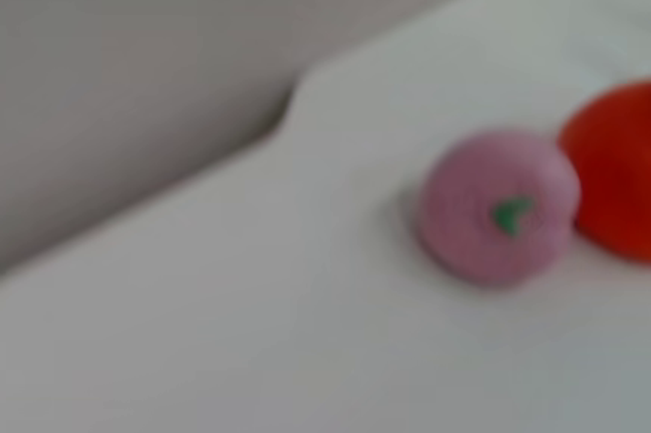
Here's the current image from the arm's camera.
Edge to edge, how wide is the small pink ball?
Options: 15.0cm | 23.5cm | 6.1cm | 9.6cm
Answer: 6.1cm
